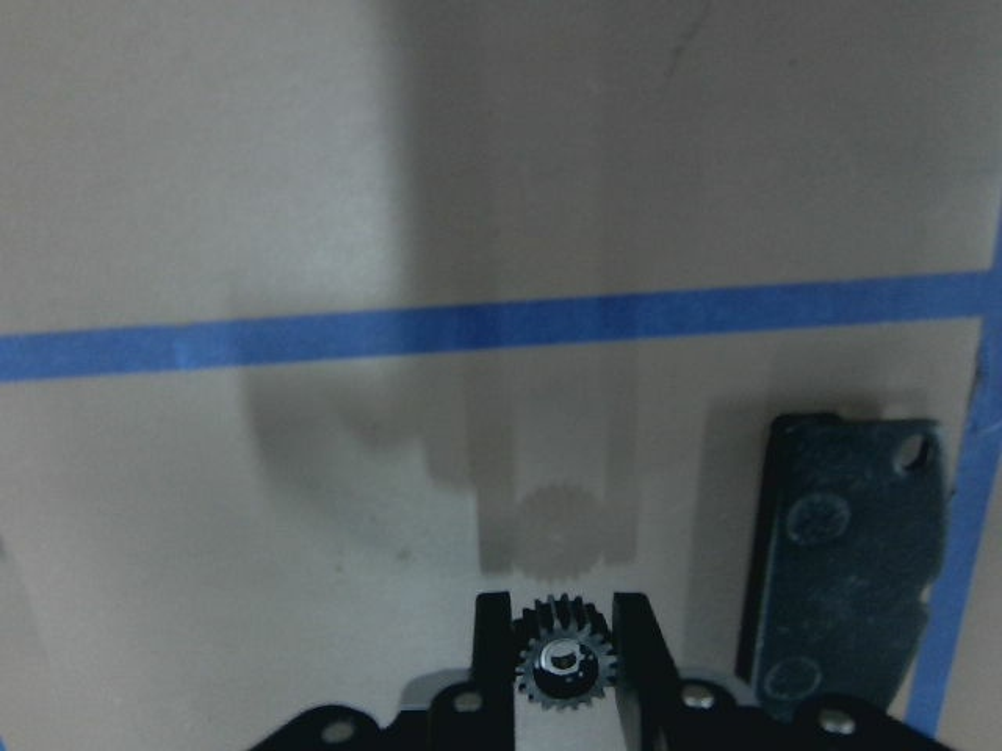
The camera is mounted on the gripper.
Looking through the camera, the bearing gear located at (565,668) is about 145mm away.
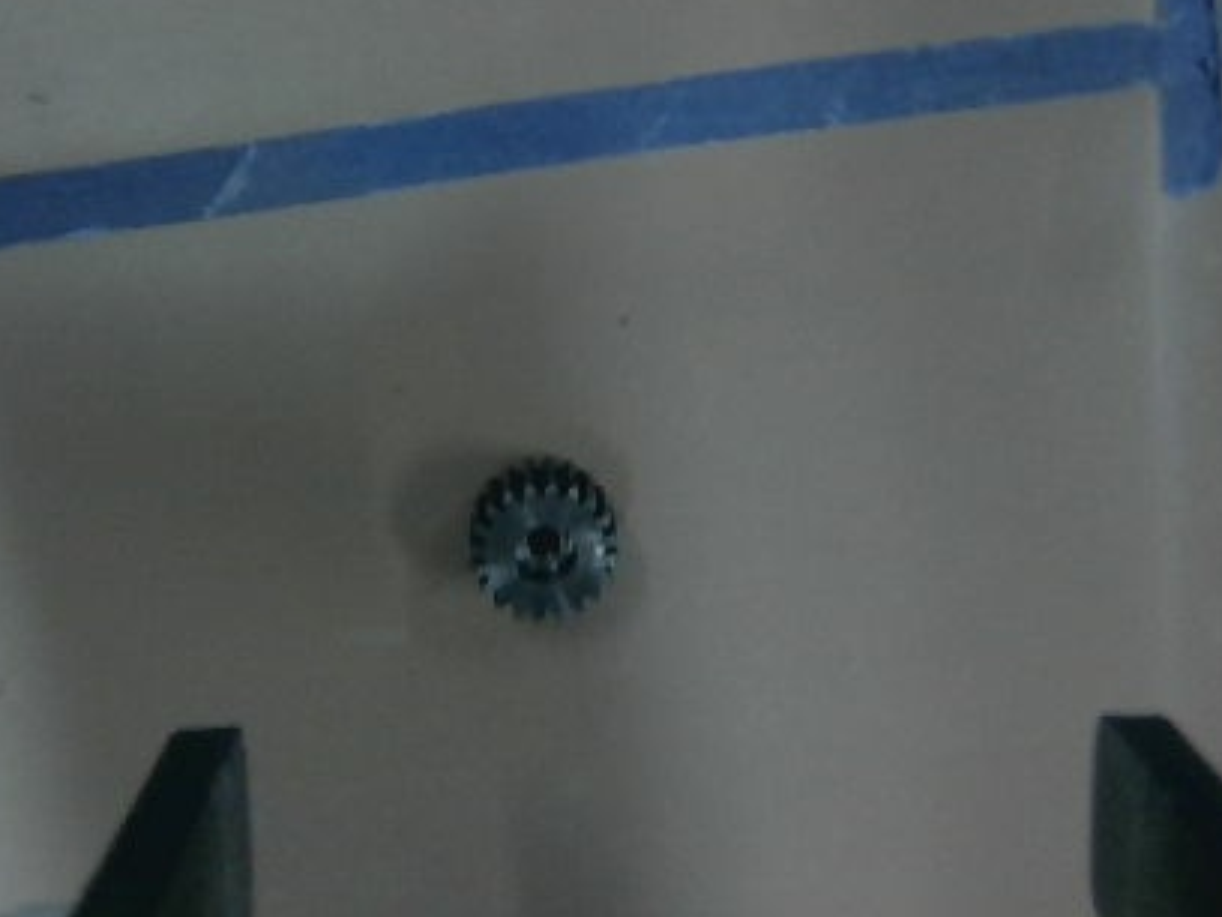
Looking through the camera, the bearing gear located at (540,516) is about 203mm away.
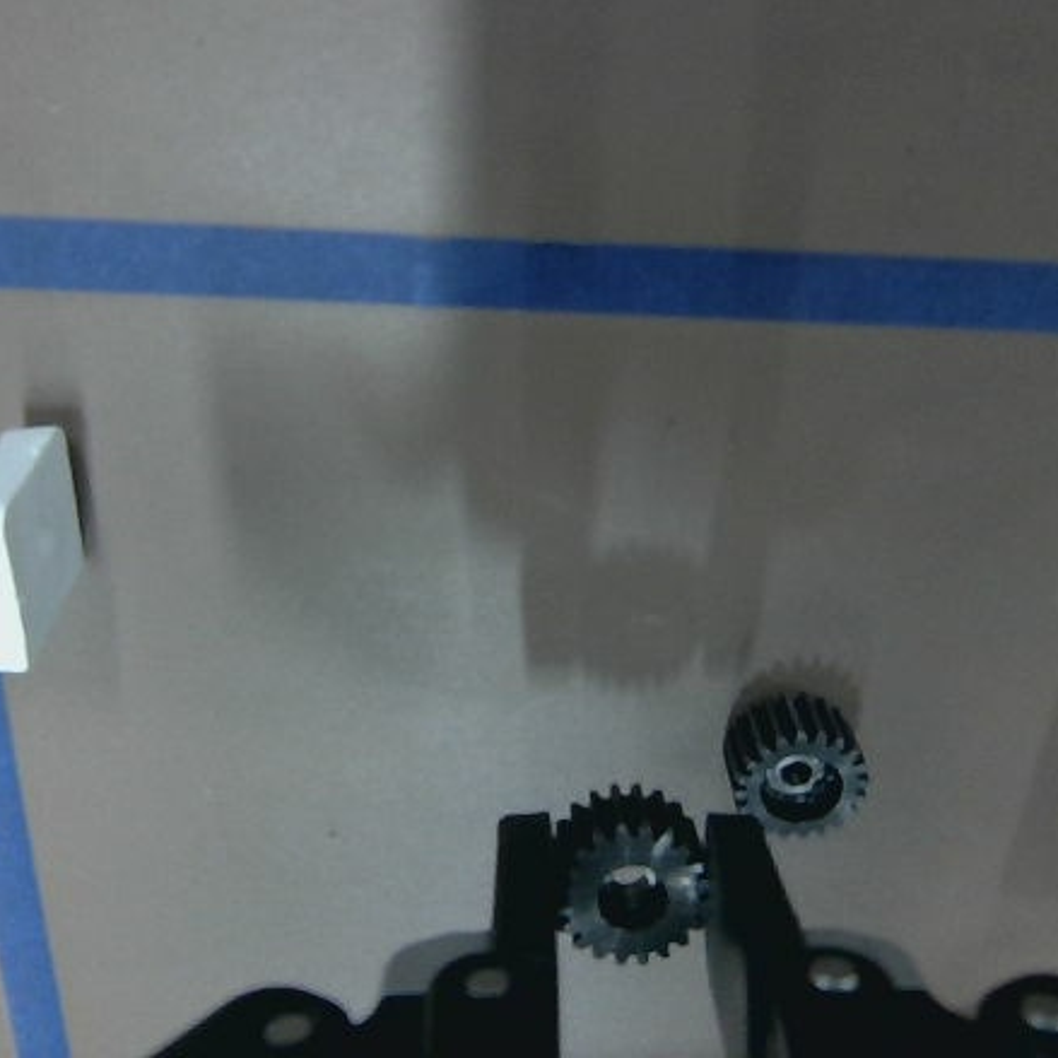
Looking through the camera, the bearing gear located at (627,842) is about 144mm away.
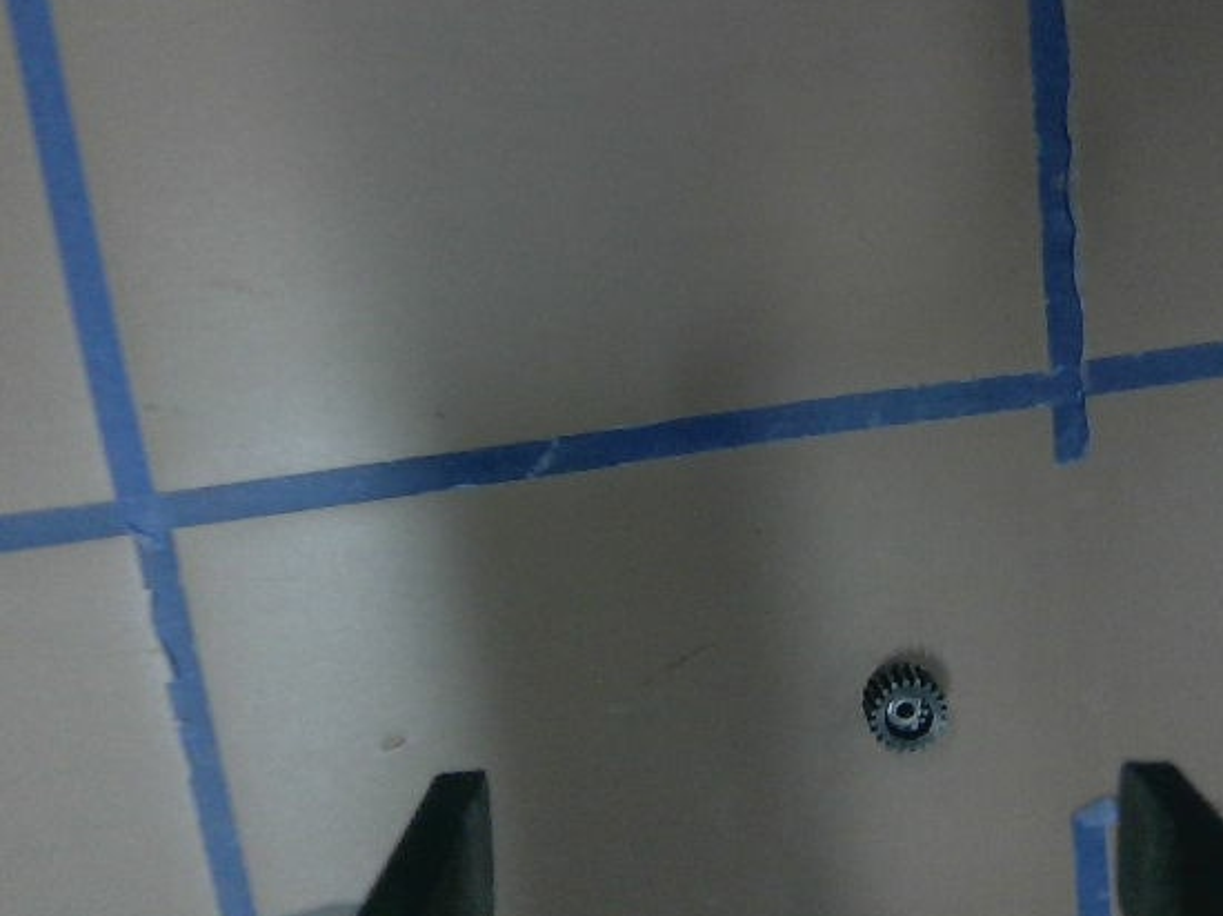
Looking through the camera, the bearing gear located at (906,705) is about 287mm away.
